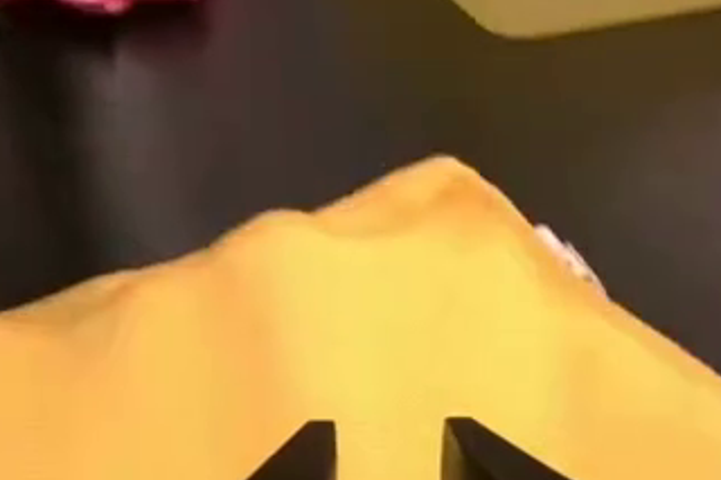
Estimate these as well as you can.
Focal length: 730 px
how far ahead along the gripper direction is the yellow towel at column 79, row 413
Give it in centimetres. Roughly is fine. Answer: 7 cm
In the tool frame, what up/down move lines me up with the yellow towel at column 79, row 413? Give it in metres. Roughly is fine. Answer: 0.03 m down
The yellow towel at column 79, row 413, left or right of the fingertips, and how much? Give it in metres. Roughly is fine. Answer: 0.07 m left
